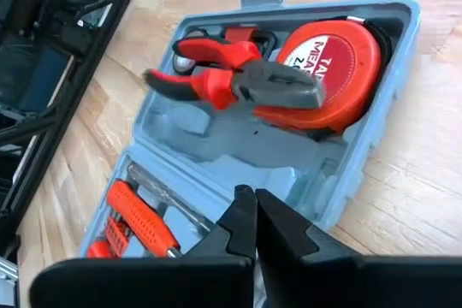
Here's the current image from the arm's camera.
The orange-handled screwdriver near [146, 222] sits 20.6 cm from the camera.
Lining my fingers up with the small round label near [322, 56] takes a sideways move of 3.6 cm to the right.
I need to move sideways to line up with the orange-handled screwdriver near [146, 222], and the move is 7.4 cm to the left.
Looking down the gripper's axis, the fingertips are behind the small round label near [322, 56] by 5.4 cm.
